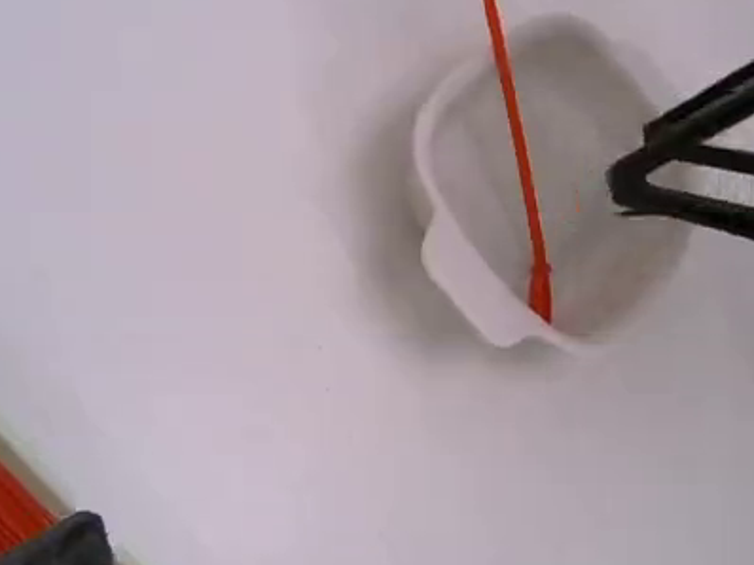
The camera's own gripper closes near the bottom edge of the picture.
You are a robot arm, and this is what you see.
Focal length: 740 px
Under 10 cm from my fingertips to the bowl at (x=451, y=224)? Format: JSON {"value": false}
